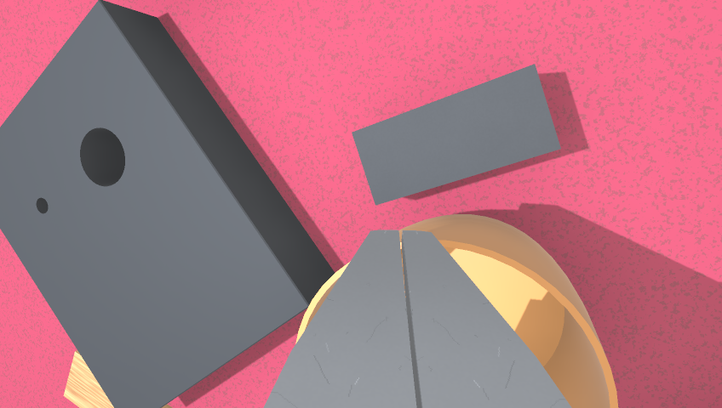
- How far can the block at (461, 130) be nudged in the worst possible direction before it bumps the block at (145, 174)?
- 1.9 inches
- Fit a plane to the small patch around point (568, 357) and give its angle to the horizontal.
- 83 degrees
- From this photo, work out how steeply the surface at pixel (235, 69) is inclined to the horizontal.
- 0 degrees
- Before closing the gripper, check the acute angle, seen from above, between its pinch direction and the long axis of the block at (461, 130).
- 21 degrees
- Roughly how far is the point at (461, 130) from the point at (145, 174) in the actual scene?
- 5.6 inches
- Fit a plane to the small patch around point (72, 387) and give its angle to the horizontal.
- 0 degrees
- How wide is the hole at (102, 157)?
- 1.1 inches
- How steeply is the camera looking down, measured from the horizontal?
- 69 degrees
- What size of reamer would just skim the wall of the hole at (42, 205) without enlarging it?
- 0.3 inches
